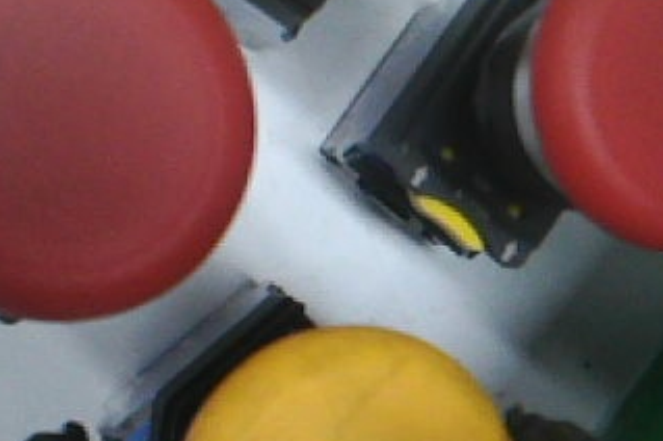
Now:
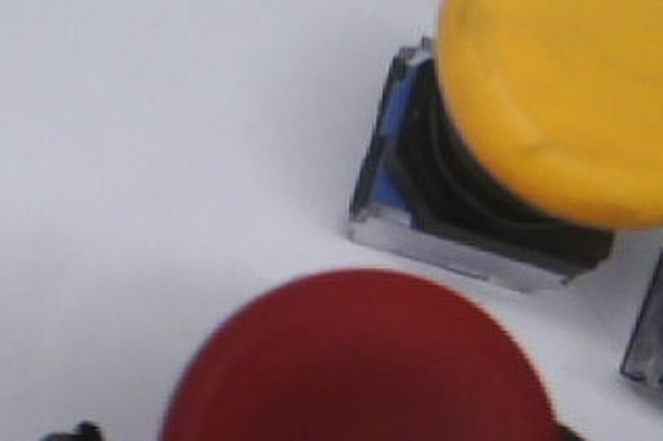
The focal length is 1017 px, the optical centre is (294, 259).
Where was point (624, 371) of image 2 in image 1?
[322, 149]
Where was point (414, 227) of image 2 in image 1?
out of view
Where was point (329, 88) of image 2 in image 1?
out of view
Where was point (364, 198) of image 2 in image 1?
out of view
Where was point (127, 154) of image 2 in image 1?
out of view
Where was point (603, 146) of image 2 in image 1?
out of view
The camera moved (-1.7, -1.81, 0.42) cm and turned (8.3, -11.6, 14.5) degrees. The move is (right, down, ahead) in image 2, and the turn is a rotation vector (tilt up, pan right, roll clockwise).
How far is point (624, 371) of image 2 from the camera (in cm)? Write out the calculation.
Match in image 1: (322, 149)
Lens distortion: small
Without the rotation = (322, 149) rotated by (-8.3, 11.6, -14.5) degrees = (519, 265)
Disparity in y = 265 - 371 = -106 px
Pixels from centre = 265 - 259 = 6 px
Depth = (focal length * move down - pixels from centre * move ahead) / disparity = (1017 * (-1.81) - 6 * 0.42) / (-106) = (-1840.77 - 2.52) / (-106) = -1843.29 / (-106) = 17.4 cm
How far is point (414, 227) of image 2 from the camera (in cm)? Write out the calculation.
Match in image 1: out of view, so can't triangulate
Depth ~ 15.3 cm
